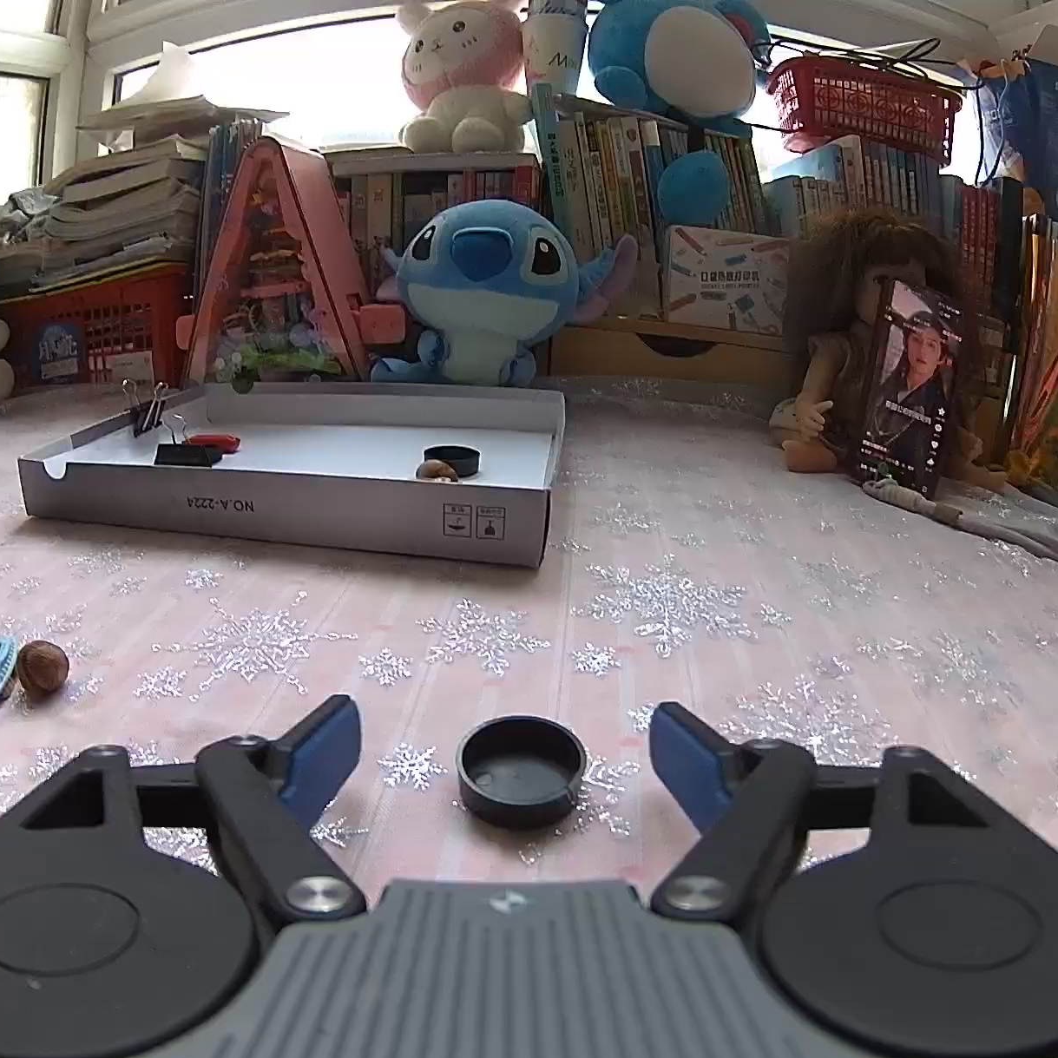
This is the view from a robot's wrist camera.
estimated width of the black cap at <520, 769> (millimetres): 33
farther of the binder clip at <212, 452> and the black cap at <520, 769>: binder clip
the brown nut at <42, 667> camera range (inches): 7
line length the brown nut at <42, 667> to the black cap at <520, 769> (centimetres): 16
